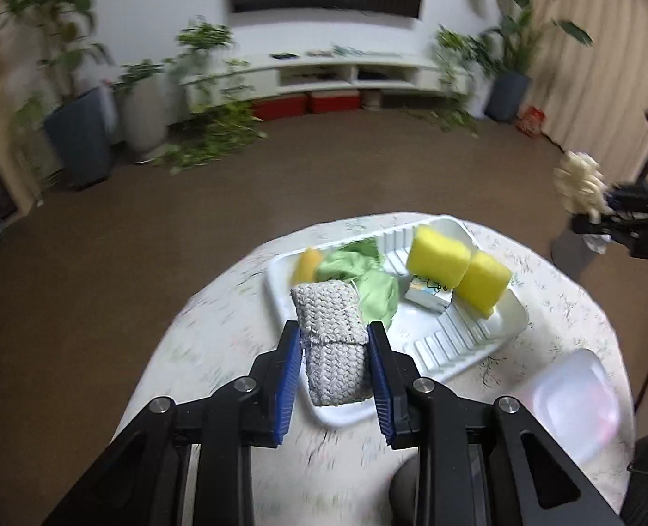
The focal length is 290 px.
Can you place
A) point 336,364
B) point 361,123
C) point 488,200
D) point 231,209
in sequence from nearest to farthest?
1. point 336,364
2. point 231,209
3. point 488,200
4. point 361,123

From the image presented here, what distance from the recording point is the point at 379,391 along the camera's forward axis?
0.08 metres

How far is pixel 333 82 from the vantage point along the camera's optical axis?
1.55m

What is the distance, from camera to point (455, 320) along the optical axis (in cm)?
30.7

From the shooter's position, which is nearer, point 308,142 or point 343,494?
point 343,494

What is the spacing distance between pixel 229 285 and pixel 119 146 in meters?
1.93

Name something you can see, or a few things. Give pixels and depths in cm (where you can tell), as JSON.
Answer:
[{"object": "green cloth", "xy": [367, 282], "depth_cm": 26.7}, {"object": "white tray", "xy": [464, 337], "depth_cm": 29.2}, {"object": "grey knitted cloth", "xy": [330, 333], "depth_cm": 11.0}, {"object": "small white packet", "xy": [427, 293], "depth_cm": 30.0}, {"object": "translucent lidded container", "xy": [570, 402]}, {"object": "round table", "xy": [223, 323], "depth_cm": 29.6}]

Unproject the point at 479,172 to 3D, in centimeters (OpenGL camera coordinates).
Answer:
(88.5, 51.4, -139.4)

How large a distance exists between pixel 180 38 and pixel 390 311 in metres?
1.64

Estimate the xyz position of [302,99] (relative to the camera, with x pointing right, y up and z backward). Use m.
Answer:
(-0.143, 1.036, -1.605)

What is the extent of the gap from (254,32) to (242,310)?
5.907 ft

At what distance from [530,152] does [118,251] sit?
272.5 centimetres

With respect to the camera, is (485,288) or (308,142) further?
(308,142)

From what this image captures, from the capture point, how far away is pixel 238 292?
321 millimetres

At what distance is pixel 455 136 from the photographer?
165.6 centimetres

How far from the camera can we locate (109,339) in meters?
0.74

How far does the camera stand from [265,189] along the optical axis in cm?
119.4

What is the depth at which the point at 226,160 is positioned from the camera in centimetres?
133.5
